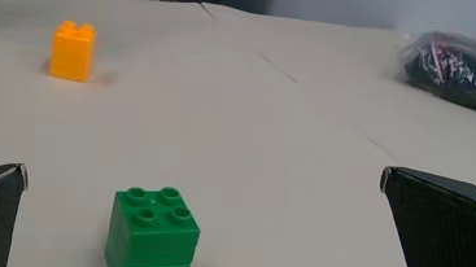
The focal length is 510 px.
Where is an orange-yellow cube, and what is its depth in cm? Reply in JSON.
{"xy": [71, 53], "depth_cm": 40.7}
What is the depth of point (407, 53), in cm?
64.4
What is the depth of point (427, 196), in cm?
8.7
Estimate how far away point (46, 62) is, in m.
0.439
